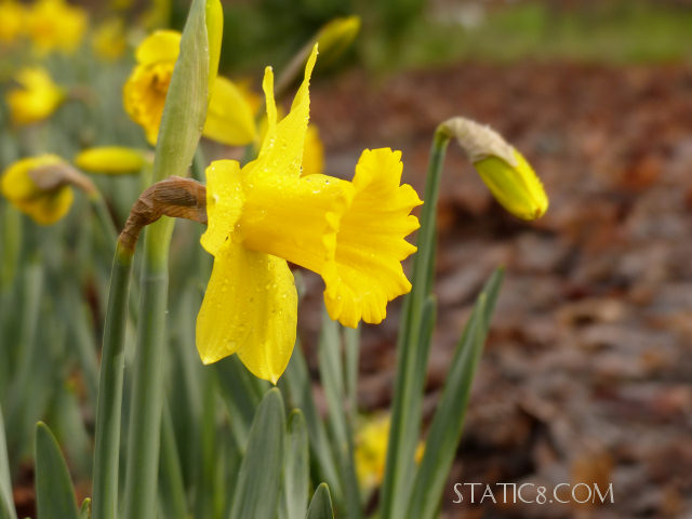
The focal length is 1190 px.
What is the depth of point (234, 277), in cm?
25.9
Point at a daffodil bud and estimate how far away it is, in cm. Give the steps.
Pixel: (500, 168)
Edge pixels: (453, 118), (542, 215)
Apparent size = sqrt((542 - 453)**2 + (215 - 118)**2) = 132 px
Actual size ~ 3.6 cm
Distance from the camera = focal length * actual size / apparent size = 1190 * 3.6 / 132 = 32.5 cm
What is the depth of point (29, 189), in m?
0.366
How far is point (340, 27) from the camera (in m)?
0.383
